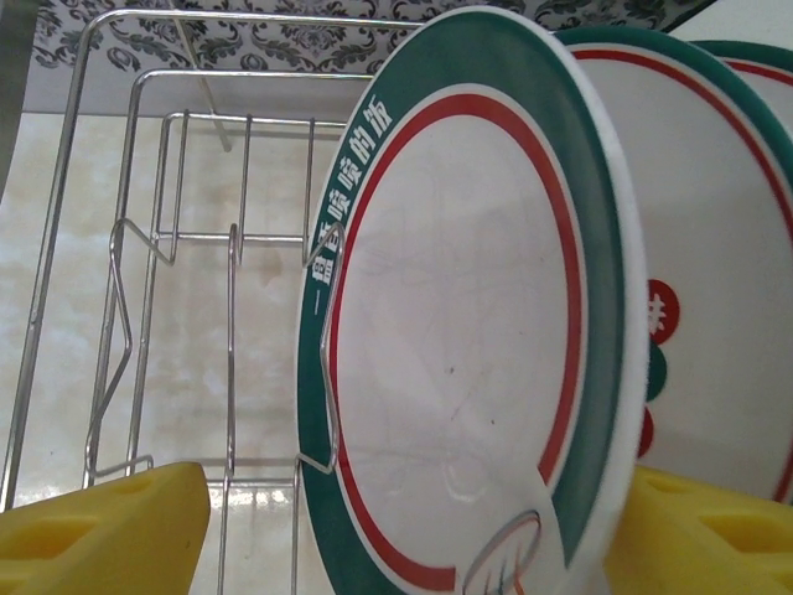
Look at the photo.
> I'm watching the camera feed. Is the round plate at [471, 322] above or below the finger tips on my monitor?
above
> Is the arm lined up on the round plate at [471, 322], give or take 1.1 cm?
no
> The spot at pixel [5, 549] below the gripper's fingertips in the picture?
yes
